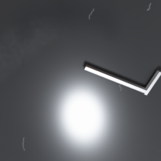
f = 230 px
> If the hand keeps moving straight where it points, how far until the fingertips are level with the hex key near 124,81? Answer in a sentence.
Only counting the approach direction, the hex key near 124,81 is forward of the fingertip plane by 7.2 centimeters.
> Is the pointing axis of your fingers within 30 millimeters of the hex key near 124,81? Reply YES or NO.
NO
